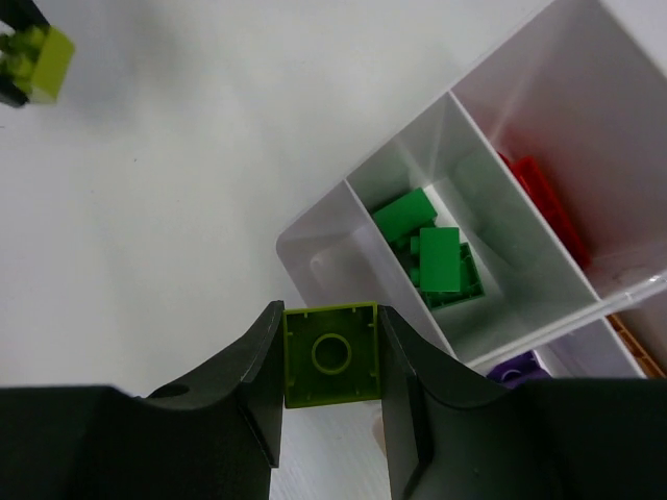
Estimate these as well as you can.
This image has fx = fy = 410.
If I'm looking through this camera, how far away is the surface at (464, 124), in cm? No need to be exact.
15 centimeters
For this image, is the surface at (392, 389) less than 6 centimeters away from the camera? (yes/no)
no
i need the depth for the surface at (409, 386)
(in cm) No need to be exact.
8 centimeters
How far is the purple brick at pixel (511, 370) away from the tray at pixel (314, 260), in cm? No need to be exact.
13 centimeters
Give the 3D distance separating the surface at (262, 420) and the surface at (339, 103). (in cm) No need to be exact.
24 centimeters
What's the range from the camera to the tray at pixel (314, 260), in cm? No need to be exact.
27 centimeters
